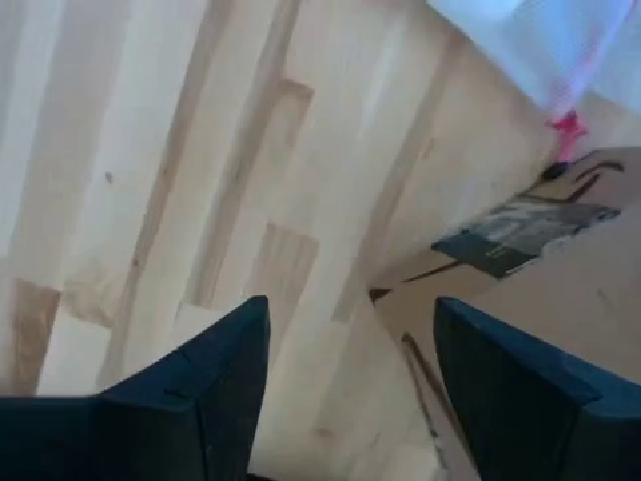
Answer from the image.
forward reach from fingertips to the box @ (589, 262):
0.12 m
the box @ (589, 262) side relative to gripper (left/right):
Right
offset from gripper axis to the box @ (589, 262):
Right 0.14 m and down 0.03 m
